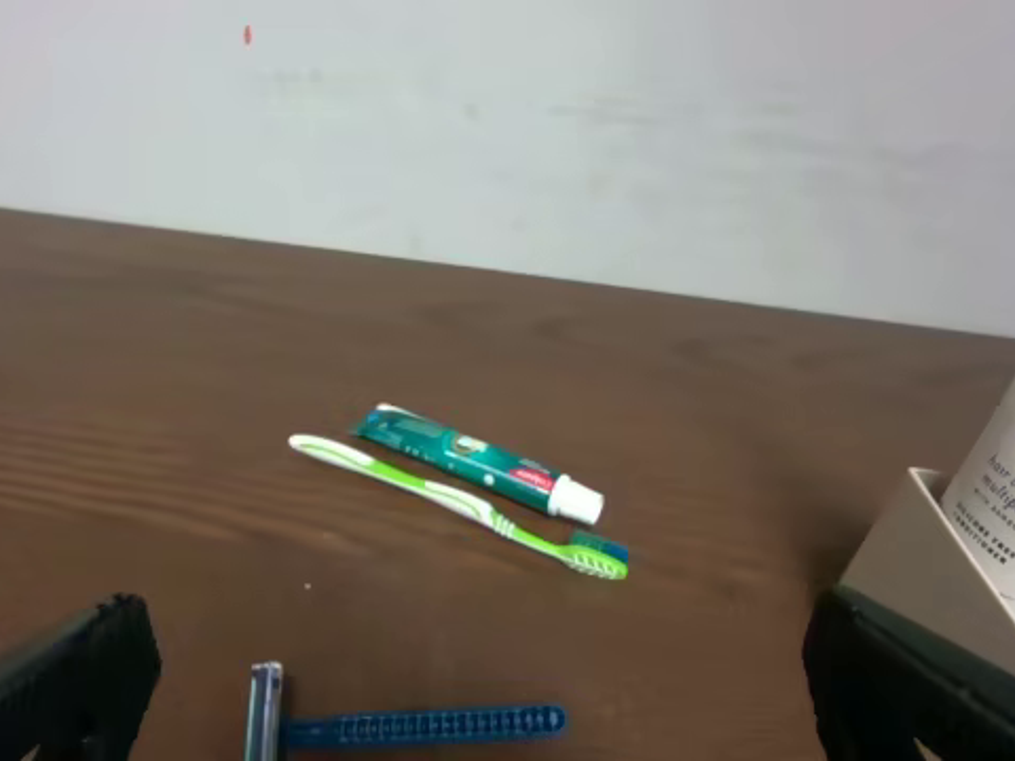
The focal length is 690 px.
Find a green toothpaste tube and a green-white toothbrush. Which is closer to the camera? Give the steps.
Green toothpaste tube: pixel (493, 468), depth ≈ 35.6 cm
Green-white toothbrush: pixel (593, 557), depth ≈ 32.3 cm
Depths: 32.3 < 35.6
Answer: green-white toothbrush
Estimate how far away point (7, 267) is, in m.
0.518
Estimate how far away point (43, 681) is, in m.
0.072
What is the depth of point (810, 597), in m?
0.328
